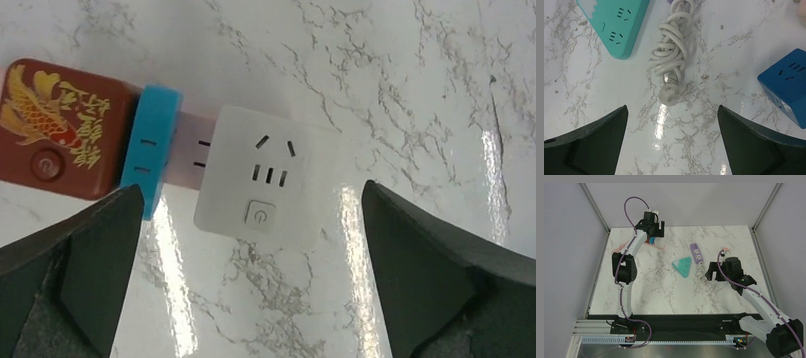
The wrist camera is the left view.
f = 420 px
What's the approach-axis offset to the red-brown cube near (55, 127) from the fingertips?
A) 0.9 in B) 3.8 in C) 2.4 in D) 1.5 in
D)
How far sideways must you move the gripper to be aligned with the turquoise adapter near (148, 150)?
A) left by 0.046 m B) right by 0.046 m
A)
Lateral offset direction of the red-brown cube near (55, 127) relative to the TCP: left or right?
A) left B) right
A)
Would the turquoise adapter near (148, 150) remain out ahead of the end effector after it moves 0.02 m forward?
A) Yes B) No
A)
